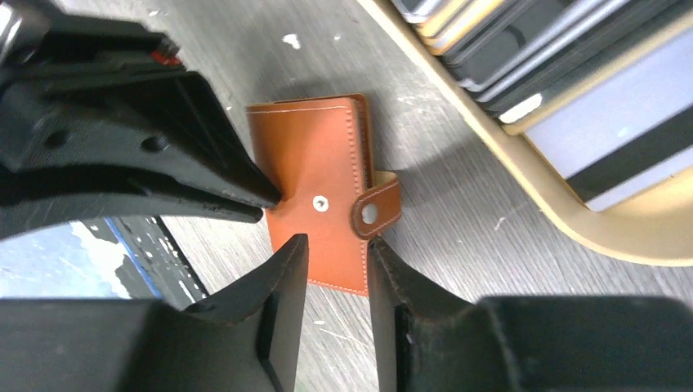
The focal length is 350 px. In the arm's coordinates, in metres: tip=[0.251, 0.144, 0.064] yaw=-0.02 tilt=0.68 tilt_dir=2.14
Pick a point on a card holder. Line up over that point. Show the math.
Card holder: pixel (337, 206)
Going straight down, the gripper lands at: (351, 227)
Gap right in the image ≈ -0.013 m
Gap up in the image ≈ 0.004 m
Image right, in the arm's axes = (cos(yaw), sin(yaw)) = (cos(-0.02), sin(-0.02)) = (1.000, -0.020)
Image up, in the arm's axes = (-sin(yaw), cos(yaw)) = (0.020, 1.000)
Move = gap right × image right + gap up × image up = -0.013 × (1.000, -0.020) + 0.004 × (0.020, 1.000) = (-0.013, 0.004) m
Target = tip + move = (0.251, 0.144) + (-0.013, 0.004) = (0.238, 0.148) m
Length of the move = √((-0.013)² + 0.004²) = 0.014 m
Lined up already (within 0.02 m)? 0.014 < 0.02, so yes
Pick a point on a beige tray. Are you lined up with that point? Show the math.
Beige tray: pixel (641, 232)
Going straight down, the gripper lands at: (351, 227)
Gap right in the image ≈ 0.109 m
Gap up in the image ≈ 0.013 m
Image right, in the arm's axes = (cos(yaw), sin(yaw)) = (cos(-0.02), sin(-0.02)) = (1.000, -0.020)
Image up, in the arm's axes = (-sin(yaw), cos(yaw)) = (0.020, 1.000)
Move = gap right × image right + gap up × image up = 0.109 × (1.000, -0.020) + 0.013 × (0.020, 1.000) = (0.109, 0.011) m
Target = tip + move = (0.251, 0.144) + (0.109, 0.011) = (0.360, 0.155) m
Length of the move = √(0.109² + 0.011²) = 0.110 m
Lined up (within 0.02 m)? 0.110 ≥ 0.02, so no
